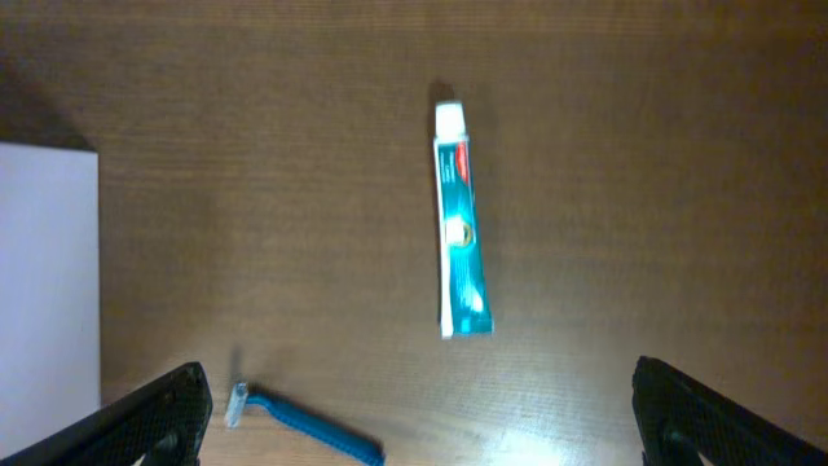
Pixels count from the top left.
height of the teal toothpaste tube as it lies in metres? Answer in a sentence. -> As it sits, the teal toothpaste tube is 0.022 m tall.
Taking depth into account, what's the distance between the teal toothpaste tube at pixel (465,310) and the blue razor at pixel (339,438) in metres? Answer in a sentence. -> The direct distance between the teal toothpaste tube at pixel (465,310) and the blue razor at pixel (339,438) works out to 0.125 m.
